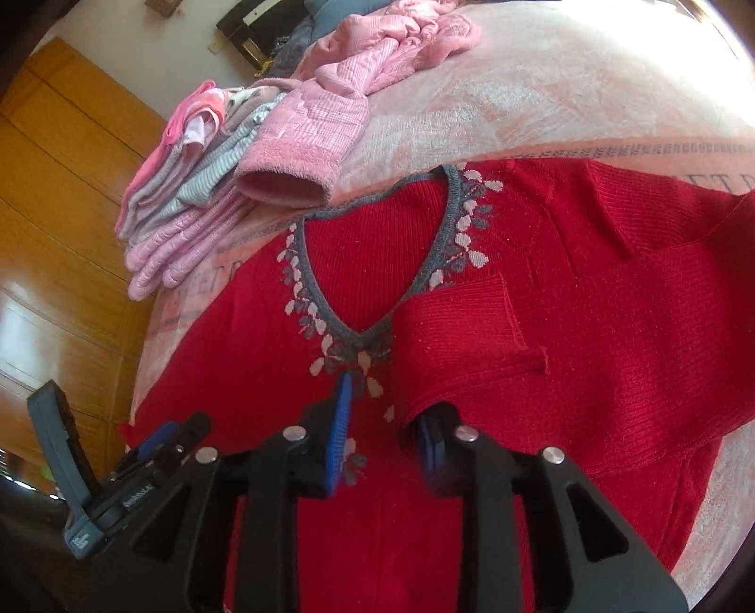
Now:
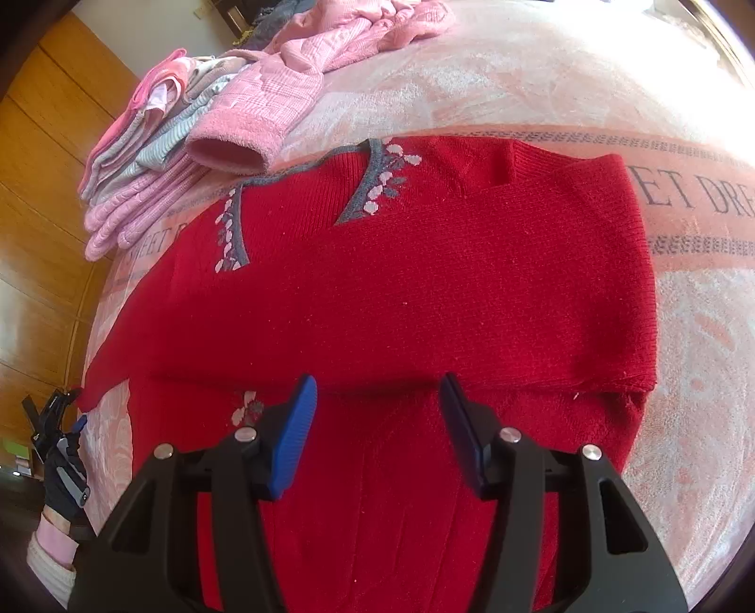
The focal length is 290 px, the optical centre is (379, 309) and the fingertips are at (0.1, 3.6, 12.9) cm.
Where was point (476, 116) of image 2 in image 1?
[540, 134]
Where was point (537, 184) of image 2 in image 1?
[622, 207]
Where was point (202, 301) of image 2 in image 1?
[272, 345]
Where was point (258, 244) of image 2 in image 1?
[336, 283]
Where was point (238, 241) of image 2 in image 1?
[309, 280]
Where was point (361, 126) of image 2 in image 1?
[425, 151]
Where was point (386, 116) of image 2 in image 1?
[448, 139]
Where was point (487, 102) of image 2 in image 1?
[546, 118]
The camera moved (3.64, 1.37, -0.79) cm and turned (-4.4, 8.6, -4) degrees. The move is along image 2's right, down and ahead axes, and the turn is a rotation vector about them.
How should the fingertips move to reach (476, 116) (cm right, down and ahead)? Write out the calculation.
Same point in image 1: (540, 134)
Lens distortion: too large to triangulate
Estimated depth ≈ 20.4 cm
Right of the camera ≈ 8.6 cm
Down from the camera ≈ -17.0 cm
From the fingertips = (right, down, depth) - fingertips = (8.6, -17.0, 20.4) - (0.1, 3.6, 12.9) = (8.5, -20.6, 7.5) cm
Between the fingers? no
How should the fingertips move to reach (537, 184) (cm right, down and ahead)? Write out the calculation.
Same point in image 1: (622, 207)
Lens distortion: too large to triangulate
Estimated depth ≈ 14.4 cm
Right of the camera ≈ 9.5 cm
Down from the camera ≈ -7.5 cm
From the fingertips = (right, down, depth) - fingertips = (9.5, -7.5, 14.4) - (0.1, 3.6, 12.9) = (9.4, -11.1, 1.5) cm
Between the fingers? no
